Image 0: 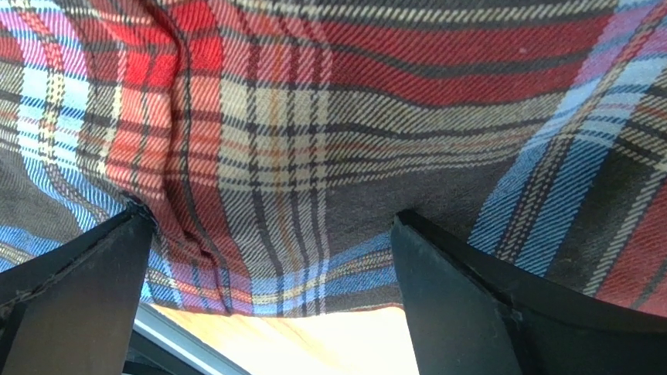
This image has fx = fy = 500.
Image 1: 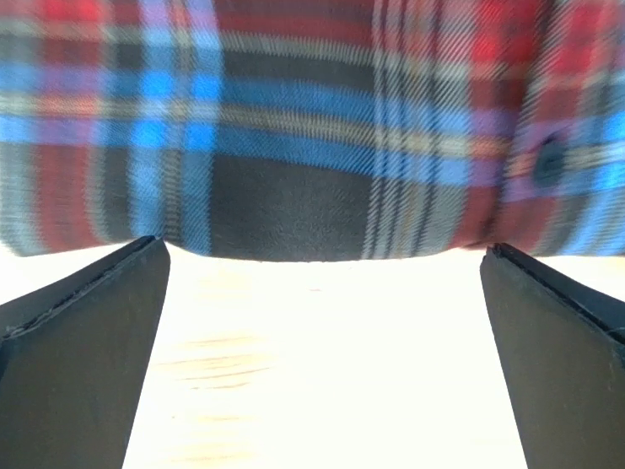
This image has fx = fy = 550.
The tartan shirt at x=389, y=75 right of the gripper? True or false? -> true
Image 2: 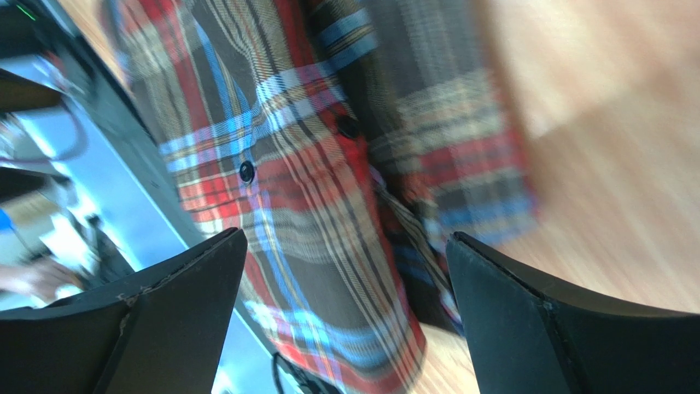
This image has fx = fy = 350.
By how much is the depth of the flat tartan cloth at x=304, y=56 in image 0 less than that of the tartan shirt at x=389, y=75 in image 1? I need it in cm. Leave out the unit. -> 5.9
